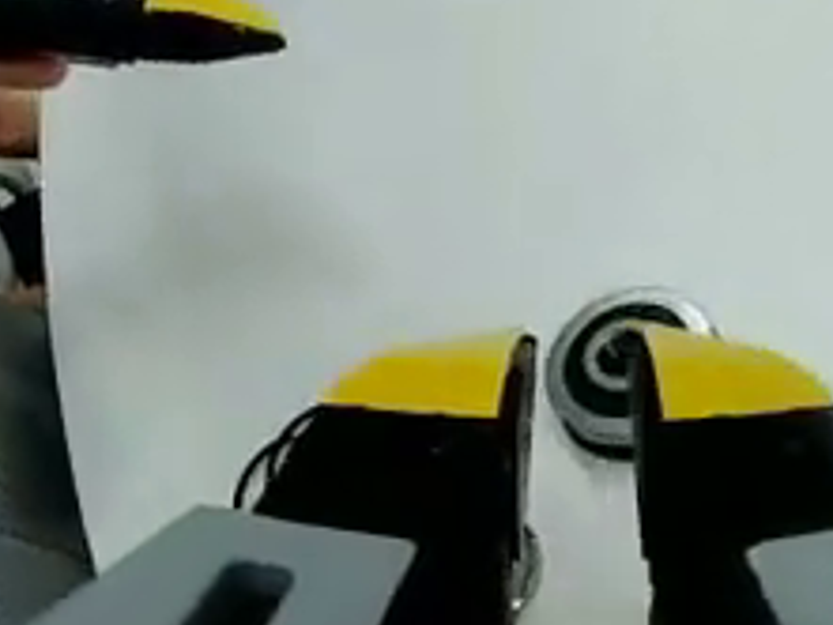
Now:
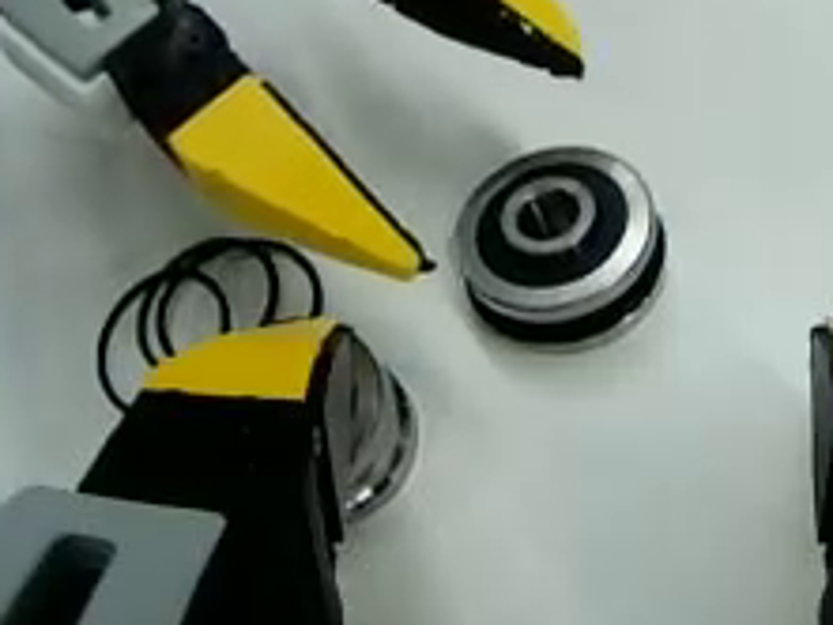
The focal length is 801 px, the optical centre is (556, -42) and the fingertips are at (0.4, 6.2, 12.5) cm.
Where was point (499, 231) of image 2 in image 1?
[582, 370]
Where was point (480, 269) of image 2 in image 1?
[570, 404]
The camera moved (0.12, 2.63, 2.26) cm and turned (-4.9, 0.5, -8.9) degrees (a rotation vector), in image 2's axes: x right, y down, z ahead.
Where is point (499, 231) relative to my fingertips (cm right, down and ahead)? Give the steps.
Match in image 1: (582, 370)
Lens distortion: too large to triangulate
Estimated depth ≈ 15.4 cm
Right of the camera ≈ -1.2 cm
Down from the camera ≈ 5.5 cm
Offset = (right, down, depth) - fingertips = (-1.2, 5.5, 15.4) - (0.4, 6.2, 12.5) = (-1.6, -0.7, 2.9) cm
Would the fingertips close on that exact spot? no
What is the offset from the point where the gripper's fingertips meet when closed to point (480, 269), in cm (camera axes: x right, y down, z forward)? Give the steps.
Match in image 1: (570, 404)
Lens distortion: too large to triangulate
Estimated depth ≈ 14.8 cm
Right of the camera ≈ -1.5 cm
Down from the camera ≈ 6.1 cm
Offset = (right, down, depth) - fingertips = (-1.5, 6.1, 14.8) - (0.4, 6.2, 12.5) = (-1.9, -0.1, 2.3) cm
Would the fingertips close on that exact spot? no
